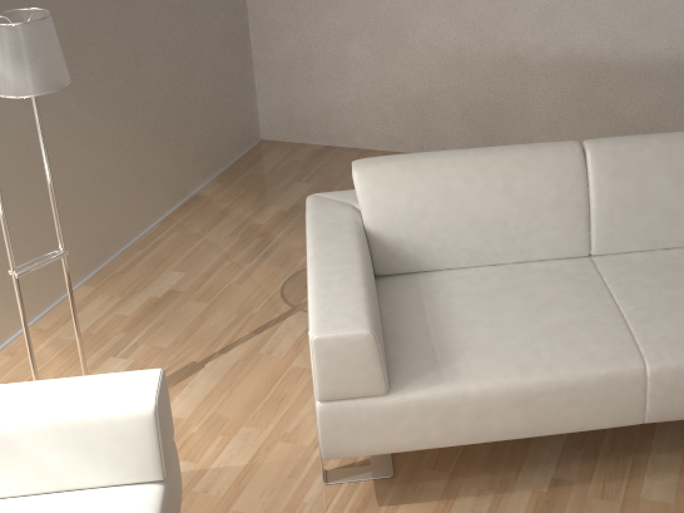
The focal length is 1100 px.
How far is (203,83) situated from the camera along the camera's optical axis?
16.5ft

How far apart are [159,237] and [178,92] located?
0.65m

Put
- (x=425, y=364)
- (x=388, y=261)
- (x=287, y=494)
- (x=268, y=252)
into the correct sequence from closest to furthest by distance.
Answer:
1. (x=425, y=364)
2. (x=287, y=494)
3. (x=388, y=261)
4. (x=268, y=252)

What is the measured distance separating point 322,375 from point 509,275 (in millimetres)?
791

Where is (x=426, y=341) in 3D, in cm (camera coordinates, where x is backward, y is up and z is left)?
(-308, -24, -24)

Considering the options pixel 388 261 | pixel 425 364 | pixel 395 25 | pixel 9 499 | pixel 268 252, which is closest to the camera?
pixel 9 499

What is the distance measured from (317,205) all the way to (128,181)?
136 cm

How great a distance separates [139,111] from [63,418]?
2.21 meters

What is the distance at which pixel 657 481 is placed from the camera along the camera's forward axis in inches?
121

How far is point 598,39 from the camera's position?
4711mm

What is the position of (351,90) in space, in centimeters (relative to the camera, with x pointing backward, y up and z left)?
(-531, 80, -4)

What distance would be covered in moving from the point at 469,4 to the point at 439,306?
6.89 ft

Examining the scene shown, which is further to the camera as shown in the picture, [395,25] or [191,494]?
[395,25]

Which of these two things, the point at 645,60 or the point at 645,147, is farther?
the point at 645,60

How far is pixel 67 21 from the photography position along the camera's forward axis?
408cm

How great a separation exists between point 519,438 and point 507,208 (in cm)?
74

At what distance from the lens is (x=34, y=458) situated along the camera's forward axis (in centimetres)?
264

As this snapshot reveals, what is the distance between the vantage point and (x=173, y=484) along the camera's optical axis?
2756 millimetres

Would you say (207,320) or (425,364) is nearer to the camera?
(425,364)

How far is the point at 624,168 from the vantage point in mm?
3363

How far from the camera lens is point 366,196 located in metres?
3.36

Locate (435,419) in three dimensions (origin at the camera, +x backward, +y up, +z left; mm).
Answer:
(-2949, -428, -249)

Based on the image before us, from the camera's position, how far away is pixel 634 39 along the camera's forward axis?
4.65m
